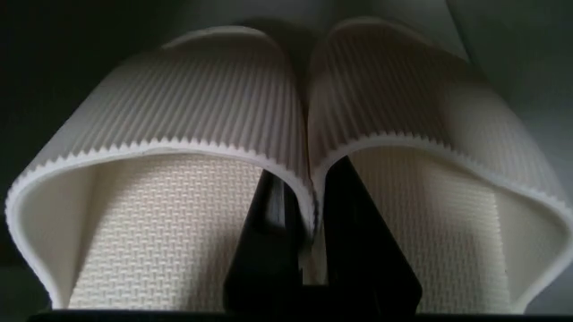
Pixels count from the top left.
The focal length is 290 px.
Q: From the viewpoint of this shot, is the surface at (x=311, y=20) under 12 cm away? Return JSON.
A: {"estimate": false}
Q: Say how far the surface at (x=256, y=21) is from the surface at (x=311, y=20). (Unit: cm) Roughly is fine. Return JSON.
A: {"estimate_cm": 5}
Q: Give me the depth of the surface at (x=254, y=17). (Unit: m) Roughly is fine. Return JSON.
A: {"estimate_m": 0.28}
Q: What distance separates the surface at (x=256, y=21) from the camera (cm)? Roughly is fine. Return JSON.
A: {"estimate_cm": 28}
